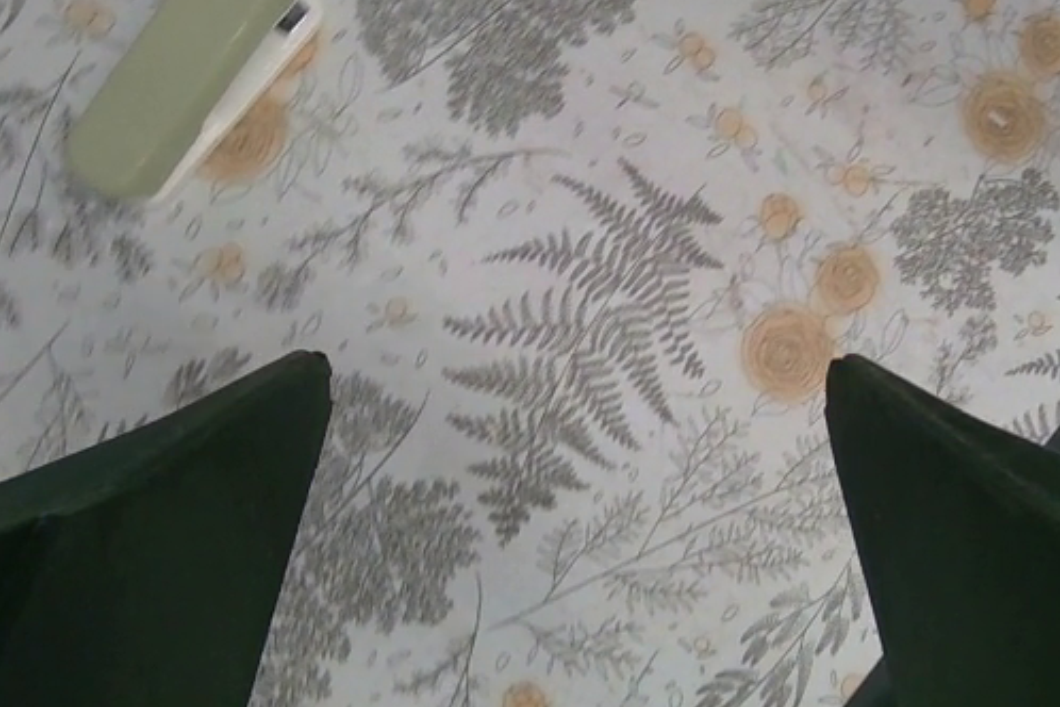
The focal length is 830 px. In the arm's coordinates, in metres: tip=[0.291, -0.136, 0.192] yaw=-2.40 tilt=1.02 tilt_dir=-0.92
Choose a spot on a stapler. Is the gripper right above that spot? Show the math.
Stapler: pixel (239, 11)
Where the gripper would land: (511, 370)
Error right in the picture ≈ -0.094 m
Error up in the picture ≈ 0.116 m
Picture right, in the arm's axes = (cos(yaw), sin(yaw)) = (cos(-2.40), sin(-2.40)) = (-0.737, -0.675)
Picture up, in the arm's axes = (-sin(yaw), cos(yaw)) = (0.675, -0.737)
Move = error right × picture right + error up × picture up = -0.094 × (-0.737, -0.675) + 0.116 × (0.675, -0.737) = (0.148, -0.022) m
New position = tip + move = (0.291, -0.136) + (0.148, -0.022) = (0.439, -0.158) m
Length of the move = √(0.148² + (-0.022)²) = 0.150 m
Lined up (within 0.02 m)? 0.150 ≥ 0.02, so no
